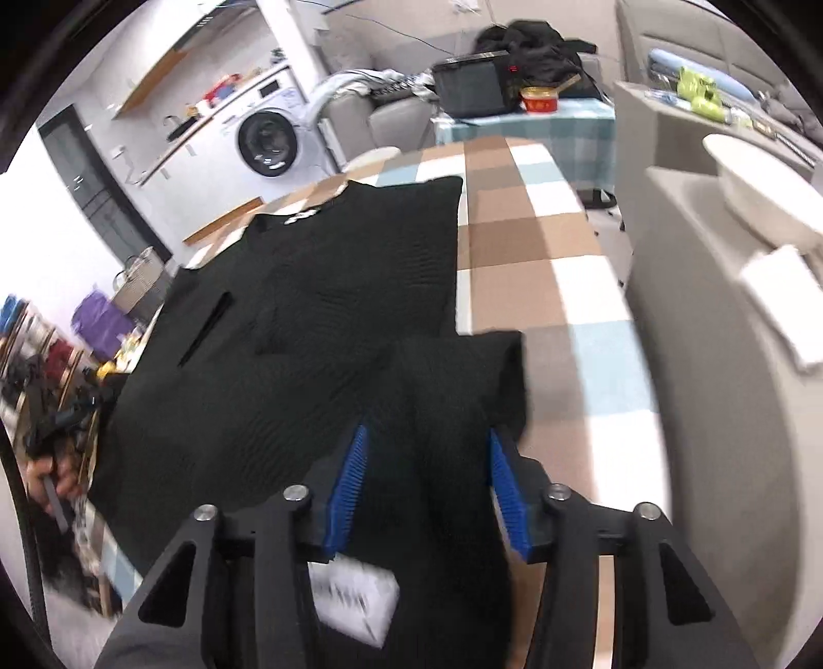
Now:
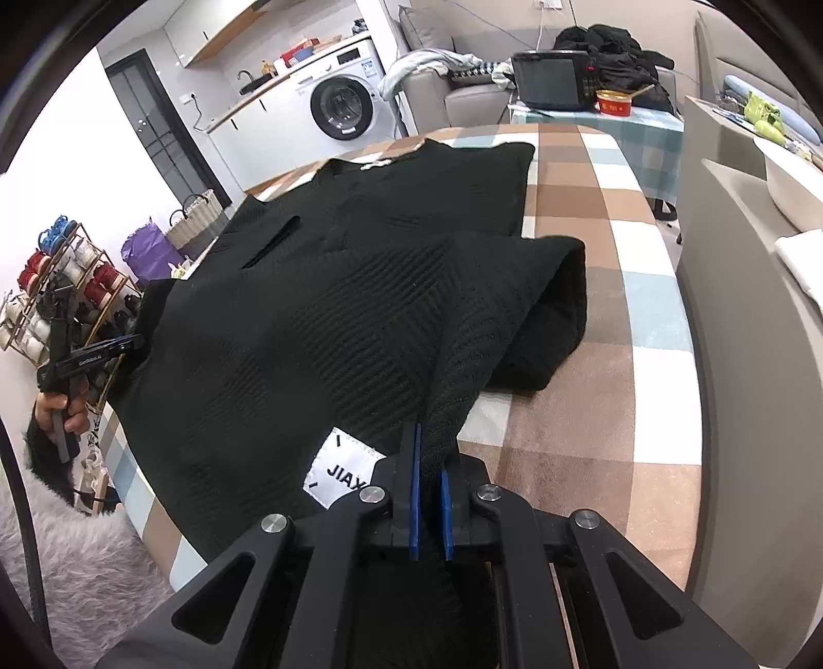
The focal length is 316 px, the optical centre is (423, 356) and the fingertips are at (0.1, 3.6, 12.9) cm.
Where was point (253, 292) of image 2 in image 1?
[195, 394]
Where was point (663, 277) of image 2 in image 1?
[616, 323]
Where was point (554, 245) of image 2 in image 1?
[492, 342]
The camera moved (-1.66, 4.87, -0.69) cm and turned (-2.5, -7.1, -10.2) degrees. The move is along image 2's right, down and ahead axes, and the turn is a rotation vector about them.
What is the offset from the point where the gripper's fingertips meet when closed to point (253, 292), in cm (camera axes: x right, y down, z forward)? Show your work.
Match in image 1: (195, 394)
Lens distortion: too large to triangulate
Depth by eye ~ 24.7 cm
Right of the camera ~ -15.2 cm
Down from the camera ~ -5.7 cm
From the fingertips = (right, down, depth) - fingertips = (-15.2, -5.7, 24.7) - (0.1, 3.6, 12.9) = (-15.3, -9.3, 11.8) cm
Between the fingers? no
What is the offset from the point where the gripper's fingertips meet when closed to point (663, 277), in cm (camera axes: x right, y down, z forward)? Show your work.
Match in image 1: (616, 323)
Lens distortion: too large to triangulate
Depth by eye ~ 16.4 cm
Right of the camera ~ 16.3 cm
Down from the camera ~ -5.4 cm
From the fingertips = (right, down, depth) - fingertips = (16.3, -5.4, 16.4) - (0.1, 3.6, 12.9) = (16.2, -9.0, 3.5) cm
Between the fingers? no
